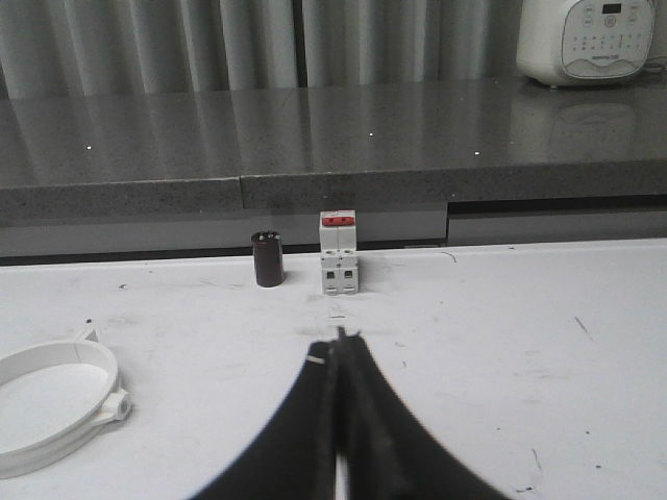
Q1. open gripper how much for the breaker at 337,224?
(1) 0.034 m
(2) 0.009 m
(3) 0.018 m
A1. 1

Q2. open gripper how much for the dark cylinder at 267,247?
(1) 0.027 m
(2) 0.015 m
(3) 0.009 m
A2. 1

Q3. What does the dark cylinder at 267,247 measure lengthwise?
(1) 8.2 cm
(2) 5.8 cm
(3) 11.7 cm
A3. 2

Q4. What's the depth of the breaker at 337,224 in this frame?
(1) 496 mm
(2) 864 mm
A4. 1

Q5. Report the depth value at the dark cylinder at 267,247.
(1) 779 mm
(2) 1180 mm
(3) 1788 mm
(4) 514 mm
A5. 4

